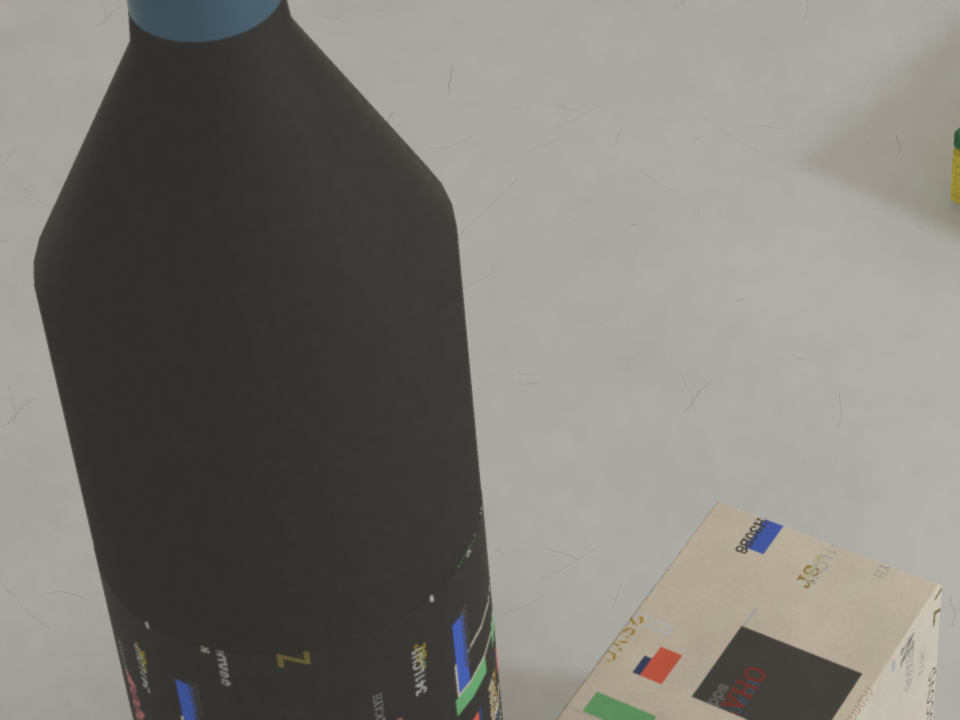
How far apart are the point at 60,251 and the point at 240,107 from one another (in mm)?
55

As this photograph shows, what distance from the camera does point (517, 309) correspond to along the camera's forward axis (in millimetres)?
909

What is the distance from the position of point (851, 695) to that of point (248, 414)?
0.661 feet

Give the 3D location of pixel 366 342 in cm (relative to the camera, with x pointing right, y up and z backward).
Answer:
(-2.2, 0.3, -55.0)

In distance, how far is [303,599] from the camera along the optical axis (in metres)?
0.587

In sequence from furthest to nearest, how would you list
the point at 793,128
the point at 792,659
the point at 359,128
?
the point at 793,128 > the point at 792,659 > the point at 359,128

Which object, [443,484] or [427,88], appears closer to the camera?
[443,484]

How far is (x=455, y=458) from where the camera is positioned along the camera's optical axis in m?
0.595

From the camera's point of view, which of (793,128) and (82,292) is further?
(793,128)

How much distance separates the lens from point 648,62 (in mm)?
1002

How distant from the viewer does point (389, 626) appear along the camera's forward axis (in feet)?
1.976

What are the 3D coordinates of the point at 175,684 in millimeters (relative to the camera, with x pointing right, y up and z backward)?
(-67, -72, -616)

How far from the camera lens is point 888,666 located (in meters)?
0.687

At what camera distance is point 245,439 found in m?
0.554

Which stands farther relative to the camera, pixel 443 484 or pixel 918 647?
pixel 918 647

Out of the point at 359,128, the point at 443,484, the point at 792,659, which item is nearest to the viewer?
the point at 359,128

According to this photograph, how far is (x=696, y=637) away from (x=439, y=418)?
144mm

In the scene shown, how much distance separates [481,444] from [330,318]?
0.320m

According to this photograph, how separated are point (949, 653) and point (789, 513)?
0.231 ft

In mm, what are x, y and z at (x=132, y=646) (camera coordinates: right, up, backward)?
(-77, -64, -622)

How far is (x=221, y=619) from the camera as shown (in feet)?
1.943

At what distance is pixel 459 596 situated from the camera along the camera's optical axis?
619mm

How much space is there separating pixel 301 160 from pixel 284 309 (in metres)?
0.029
